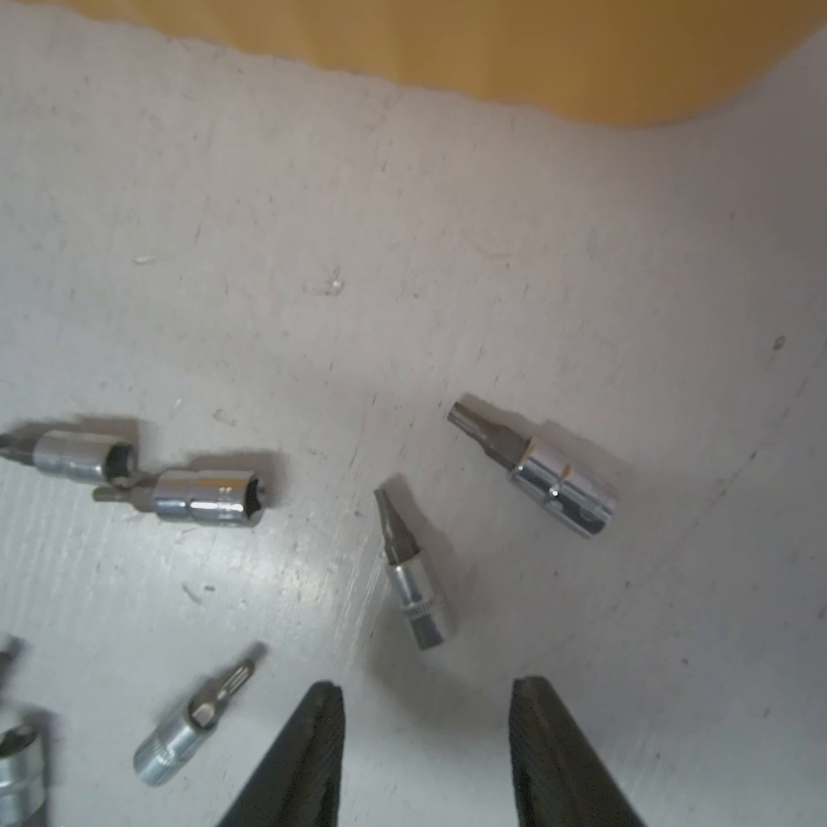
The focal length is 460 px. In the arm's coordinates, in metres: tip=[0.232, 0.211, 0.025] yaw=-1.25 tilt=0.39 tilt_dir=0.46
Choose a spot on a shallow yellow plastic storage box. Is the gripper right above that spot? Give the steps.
Shallow yellow plastic storage box: at (395, 38)
Spot straight below the gripper: (407, 658)
Error right in the picture ≈ -0.003 m
Error up in the picture ≈ 0.117 m
Picture right, in the arm's axes = (cos(yaw), sin(yaw)) = (cos(-1.25), sin(-1.25)) = (0.315, -0.949)
Picture up, in the arm's axes = (-sin(yaw), cos(yaw)) = (0.949, 0.315)
Move = error right × picture right + error up × picture up = -0.003 × (0.315, -0.949) + 0.117 × (0.949, 0.315) = (0.110, 0.040) m
New position = tip + move = (0.232, 0.211) + (0.110, 0.040) = (0.342, 0.251) m
Length of the move = √(0.110² + 0.040²) = 0.117 m
Lined up (within 0.02 m)? 0.117 ≥ 0.02, so no
